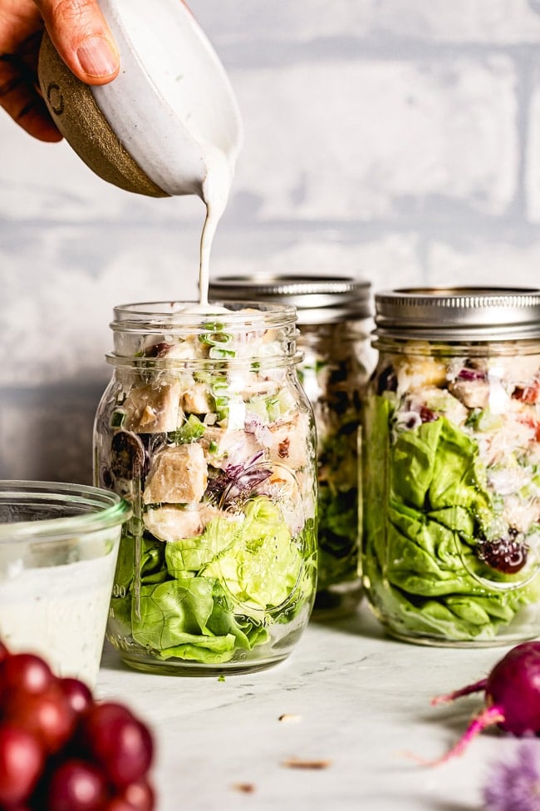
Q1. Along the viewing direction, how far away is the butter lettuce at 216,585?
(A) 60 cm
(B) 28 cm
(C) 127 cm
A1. (A)

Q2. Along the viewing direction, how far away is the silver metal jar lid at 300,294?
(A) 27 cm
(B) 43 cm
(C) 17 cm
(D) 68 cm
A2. (D)

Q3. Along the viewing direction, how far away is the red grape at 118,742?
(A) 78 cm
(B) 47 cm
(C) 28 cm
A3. (B)

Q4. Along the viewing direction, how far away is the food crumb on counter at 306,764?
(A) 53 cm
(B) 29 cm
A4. (A)

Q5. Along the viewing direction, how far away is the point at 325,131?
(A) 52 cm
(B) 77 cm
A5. (B)

